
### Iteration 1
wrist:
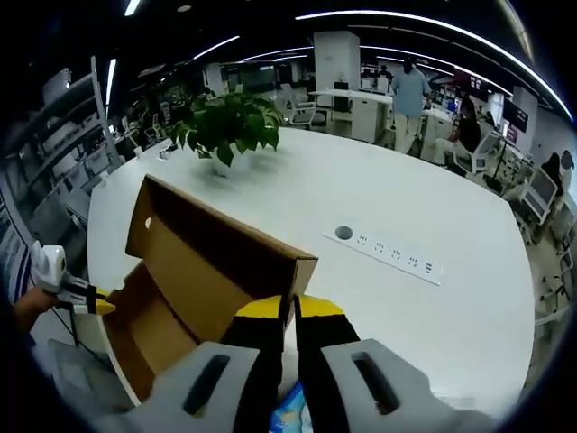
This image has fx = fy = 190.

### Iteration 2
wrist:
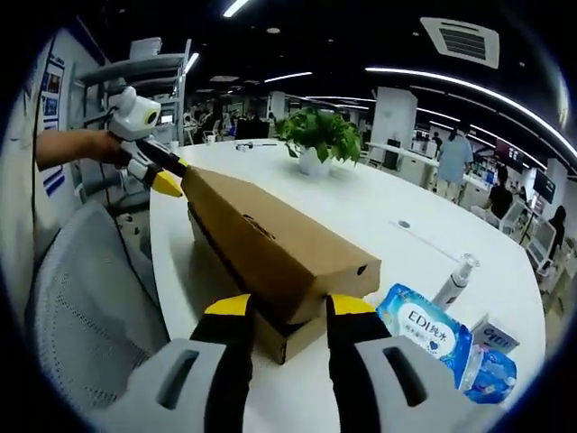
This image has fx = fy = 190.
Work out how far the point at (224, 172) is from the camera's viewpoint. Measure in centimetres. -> Estimated at 75.8 centimeters.
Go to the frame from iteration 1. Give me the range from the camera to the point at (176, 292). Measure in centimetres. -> I'd estimate 20.1 centimeters.
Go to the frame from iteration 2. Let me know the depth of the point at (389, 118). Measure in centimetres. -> It's about 456.4 centimeters away.
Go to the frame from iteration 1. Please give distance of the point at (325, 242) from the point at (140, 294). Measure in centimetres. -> It's about 40.8 centimeters.
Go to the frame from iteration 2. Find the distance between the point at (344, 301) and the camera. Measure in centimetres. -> 9.2 centimeters from the camera.
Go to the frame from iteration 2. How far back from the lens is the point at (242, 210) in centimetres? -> About 15.3 centimeters.
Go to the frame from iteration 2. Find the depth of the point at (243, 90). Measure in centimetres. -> 544.3 centimeters, roughly.
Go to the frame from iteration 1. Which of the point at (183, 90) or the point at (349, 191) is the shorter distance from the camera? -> The point at (349, 191) is closest.
